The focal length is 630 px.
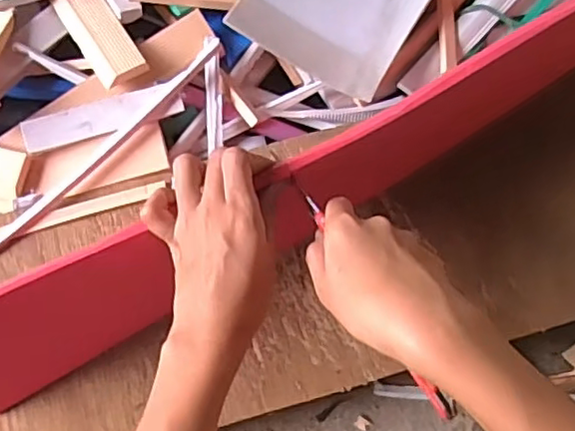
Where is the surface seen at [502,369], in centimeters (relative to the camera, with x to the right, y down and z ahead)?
(9.9, 7.0, 29.6)

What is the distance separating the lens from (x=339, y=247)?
35.7 cm

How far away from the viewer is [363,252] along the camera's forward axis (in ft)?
1.139

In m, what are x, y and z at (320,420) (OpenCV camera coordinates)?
(0.030, 0.188, 0.592)

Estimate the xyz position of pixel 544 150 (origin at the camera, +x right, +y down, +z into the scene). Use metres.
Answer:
(0.240, -0.062, 0.595)

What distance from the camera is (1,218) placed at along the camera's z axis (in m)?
0.552

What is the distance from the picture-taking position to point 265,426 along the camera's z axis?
0.587 m

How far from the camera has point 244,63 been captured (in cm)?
60.4

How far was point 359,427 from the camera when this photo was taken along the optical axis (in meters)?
0.591

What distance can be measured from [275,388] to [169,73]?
296 mm

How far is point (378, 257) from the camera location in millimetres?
343

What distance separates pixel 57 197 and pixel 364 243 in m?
0.318

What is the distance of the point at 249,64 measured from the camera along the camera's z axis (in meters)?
0.605

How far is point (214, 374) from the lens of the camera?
35.4 cm

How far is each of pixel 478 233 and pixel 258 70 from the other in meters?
0.262

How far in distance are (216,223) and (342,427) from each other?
300mm
